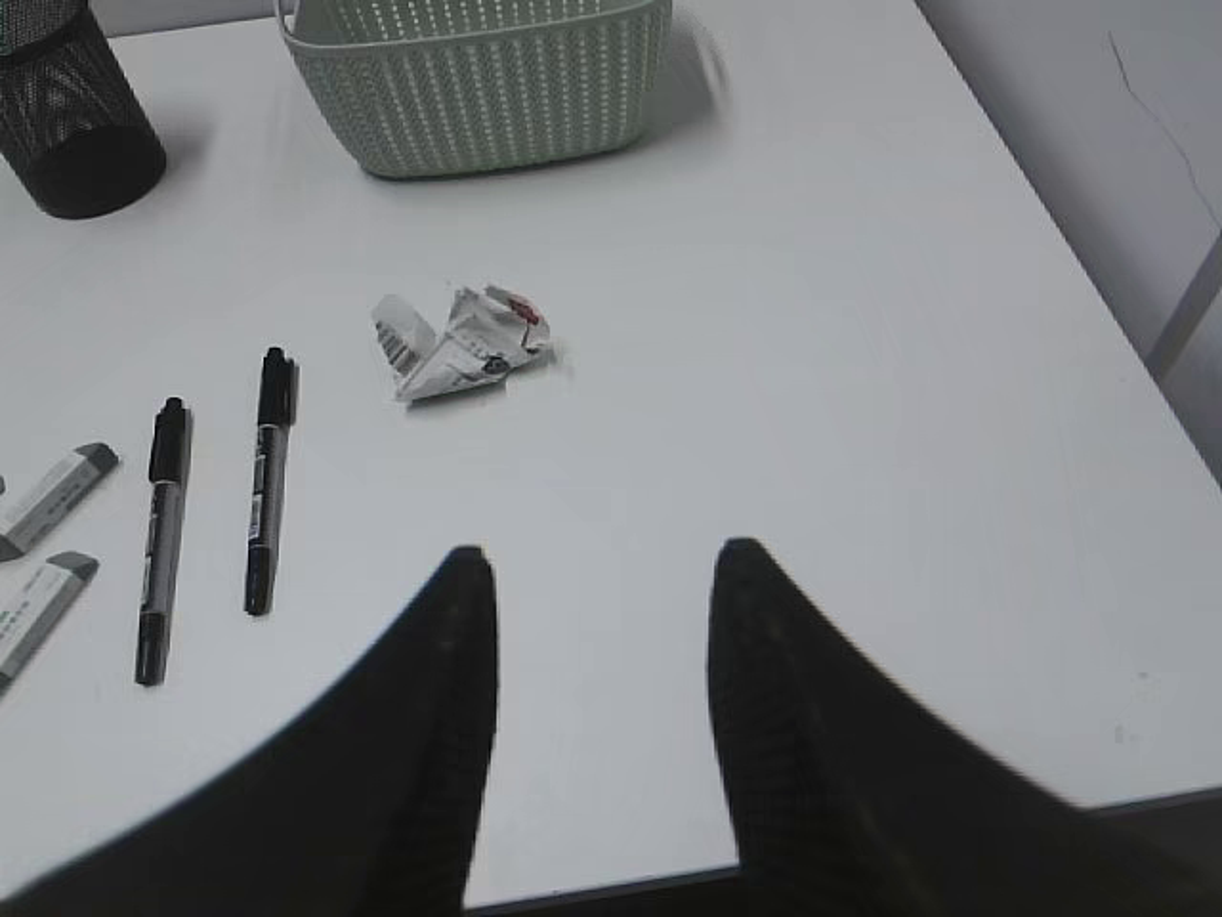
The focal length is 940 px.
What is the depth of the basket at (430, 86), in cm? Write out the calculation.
Physical size ≈ 17.7 cm
Opposite edges: (310, 88), (652, 88)
Size in pixels = 652 − 310 = 342 px
Depth = focal length × physical size / size in pixels = 940 × 17.7 / 342 = 48.6 cm
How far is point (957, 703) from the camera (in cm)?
33.7
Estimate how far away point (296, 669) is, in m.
0.359
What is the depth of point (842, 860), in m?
0.066
